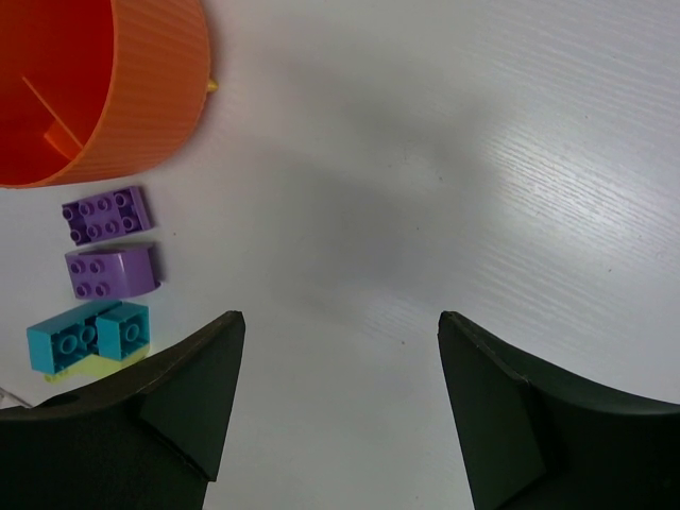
Where in the image do you see any purple bricks, and how far from the camera (in inches)?
(106, 216), 11.4 inches
Estimate how far from the lens the teal brick at pixel (90, 333) is. Use a full sentence.
The teal brick at pixel (90, 333) sits 11.9 inches from the camera.
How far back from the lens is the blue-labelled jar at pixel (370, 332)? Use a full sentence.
I can't find the blue-labelled jar in this picture.
